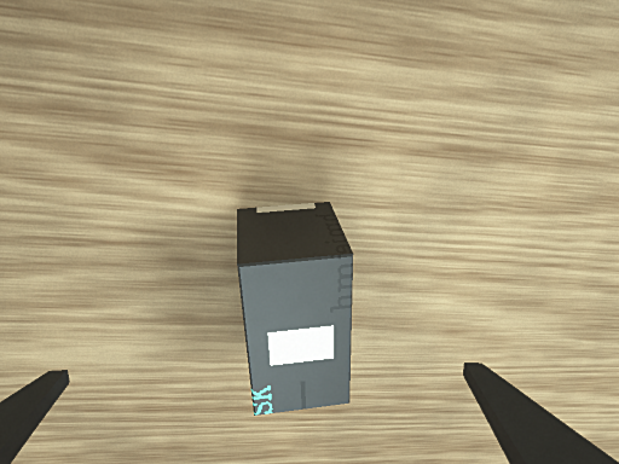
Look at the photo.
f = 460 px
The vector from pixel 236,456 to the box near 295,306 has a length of 15.6cm.
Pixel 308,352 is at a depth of 18.5cm.
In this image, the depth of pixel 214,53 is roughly 17.6cm.
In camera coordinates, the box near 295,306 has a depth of 17.4cm.
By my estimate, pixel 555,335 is 27.1cm from the camera.
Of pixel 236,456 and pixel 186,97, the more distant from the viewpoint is pixel 236,456.
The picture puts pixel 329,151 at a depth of 20.0cm.
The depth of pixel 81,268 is 20.9cm.
